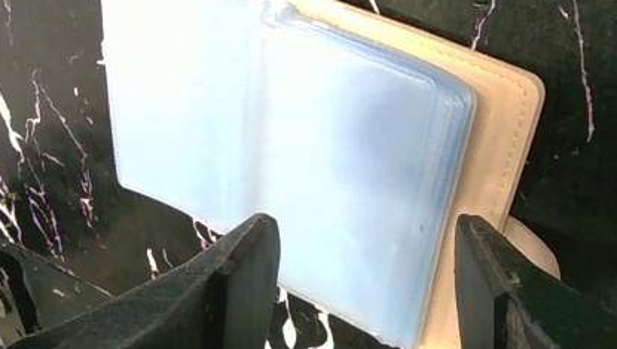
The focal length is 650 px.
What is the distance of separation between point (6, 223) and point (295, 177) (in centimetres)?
25.3

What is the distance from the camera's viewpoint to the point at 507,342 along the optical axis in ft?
0.267

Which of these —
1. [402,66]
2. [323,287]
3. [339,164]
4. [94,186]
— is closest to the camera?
[402,66]

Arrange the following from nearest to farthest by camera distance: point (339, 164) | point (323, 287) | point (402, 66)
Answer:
point (402, 66) → point (339, 164) → point (323, 287)

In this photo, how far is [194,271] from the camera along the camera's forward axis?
4.31 inches

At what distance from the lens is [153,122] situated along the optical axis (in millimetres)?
233

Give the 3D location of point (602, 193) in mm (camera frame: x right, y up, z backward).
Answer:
(71, -5, -147)

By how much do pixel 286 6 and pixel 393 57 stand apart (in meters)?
0.037

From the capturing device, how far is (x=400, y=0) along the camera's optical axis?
0.531 feet

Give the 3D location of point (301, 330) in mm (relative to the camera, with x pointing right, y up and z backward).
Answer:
(-2, -59, -251)

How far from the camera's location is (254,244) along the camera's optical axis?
0.127 meters

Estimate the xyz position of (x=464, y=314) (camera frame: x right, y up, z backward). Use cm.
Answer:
(3.0, -2.7, -12.3)

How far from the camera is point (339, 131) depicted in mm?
179

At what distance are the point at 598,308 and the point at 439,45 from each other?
8.7 centimetres

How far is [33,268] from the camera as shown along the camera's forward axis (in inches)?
15.88

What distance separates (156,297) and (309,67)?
9.3cm

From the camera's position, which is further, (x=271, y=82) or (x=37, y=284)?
(x=37, y=284)

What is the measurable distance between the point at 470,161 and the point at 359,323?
76mm

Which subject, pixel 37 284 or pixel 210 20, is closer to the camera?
pixel 210 20

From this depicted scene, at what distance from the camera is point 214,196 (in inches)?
9.20

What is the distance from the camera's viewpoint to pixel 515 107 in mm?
148

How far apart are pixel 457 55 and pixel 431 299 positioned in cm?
7.5

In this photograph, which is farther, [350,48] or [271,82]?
[271,82]
